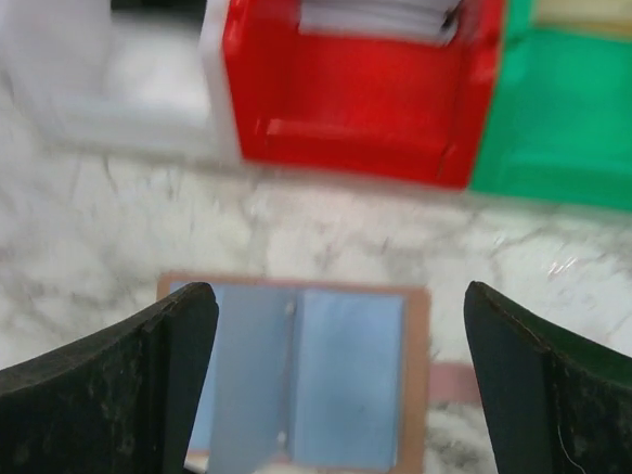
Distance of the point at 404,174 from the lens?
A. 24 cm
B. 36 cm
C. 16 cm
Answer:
A. 24 cm
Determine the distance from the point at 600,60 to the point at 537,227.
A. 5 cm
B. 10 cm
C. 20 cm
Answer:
B. 10 cm
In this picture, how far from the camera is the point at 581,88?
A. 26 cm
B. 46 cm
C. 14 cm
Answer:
A. 26 cm
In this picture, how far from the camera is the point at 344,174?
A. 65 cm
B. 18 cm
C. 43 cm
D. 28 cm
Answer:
D. 28 cm
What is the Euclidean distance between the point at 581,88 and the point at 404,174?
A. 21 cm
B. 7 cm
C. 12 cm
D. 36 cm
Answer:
C. 12 cm
